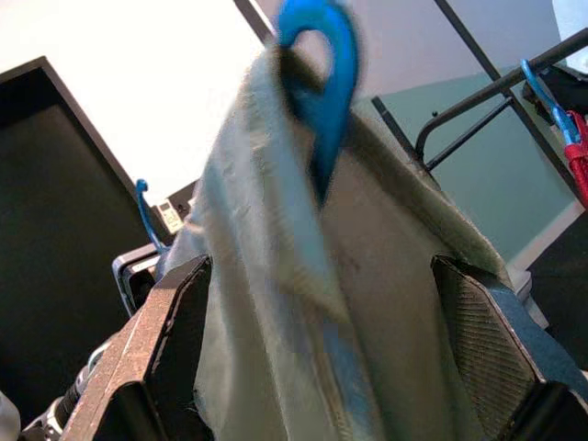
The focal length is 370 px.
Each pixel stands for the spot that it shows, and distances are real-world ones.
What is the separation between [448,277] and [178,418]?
0.239 feet

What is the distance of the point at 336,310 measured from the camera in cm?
9.0

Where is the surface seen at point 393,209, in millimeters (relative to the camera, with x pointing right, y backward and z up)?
(29, -107, 1)

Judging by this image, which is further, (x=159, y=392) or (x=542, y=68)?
(x=542, y=68)

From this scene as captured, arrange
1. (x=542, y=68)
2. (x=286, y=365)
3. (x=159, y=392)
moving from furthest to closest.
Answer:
1. (x=542, y=68)
2. (x=286, y=365)
3. (x=159, y=392)

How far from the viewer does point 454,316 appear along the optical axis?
0.096 m

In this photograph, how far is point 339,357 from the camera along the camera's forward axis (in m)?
0.088

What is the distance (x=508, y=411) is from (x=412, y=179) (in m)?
0.059

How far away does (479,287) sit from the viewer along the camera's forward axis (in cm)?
8.7

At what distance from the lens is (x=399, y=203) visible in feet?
0.350

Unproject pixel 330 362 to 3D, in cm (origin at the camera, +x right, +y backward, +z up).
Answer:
(0.9, -8.8, -3.6)

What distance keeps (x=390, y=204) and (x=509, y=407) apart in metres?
0.055

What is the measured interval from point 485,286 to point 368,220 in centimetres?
3.4

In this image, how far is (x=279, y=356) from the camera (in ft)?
0.325

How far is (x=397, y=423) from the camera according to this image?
0.316ft

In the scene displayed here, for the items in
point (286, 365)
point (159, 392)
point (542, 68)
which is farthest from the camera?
point (542, 68)

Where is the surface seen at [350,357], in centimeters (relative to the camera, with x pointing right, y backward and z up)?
(1.4, -8.8, -3.5)

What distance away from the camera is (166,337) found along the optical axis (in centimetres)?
7.3

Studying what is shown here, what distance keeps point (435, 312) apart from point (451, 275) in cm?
1.3

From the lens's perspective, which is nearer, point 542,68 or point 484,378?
point 484,378

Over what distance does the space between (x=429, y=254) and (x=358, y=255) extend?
20 millimetres

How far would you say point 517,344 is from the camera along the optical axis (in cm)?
7.1
